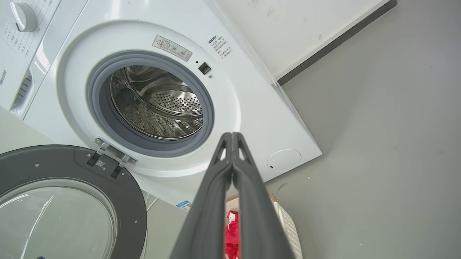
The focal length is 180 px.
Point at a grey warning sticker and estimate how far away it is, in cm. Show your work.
Position in the image: (162, 43)
Opposite edges: (155, 40), (190, 56)
Span in pixels = sqrt((190 - 155)^2 + (56 - 40)^2) = 38 px
True span ≈ 8.1 cm
Distance = focal length * true span / span in pixels = 180 * 8.1 / 38 = 38.4 cm
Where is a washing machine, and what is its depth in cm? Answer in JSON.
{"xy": [135, 78], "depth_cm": 83.4}
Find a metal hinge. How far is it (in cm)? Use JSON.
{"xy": [108, 148], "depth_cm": 56.2}
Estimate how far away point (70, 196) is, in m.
0.45
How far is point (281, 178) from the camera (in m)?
0.67
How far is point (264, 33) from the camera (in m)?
0.90
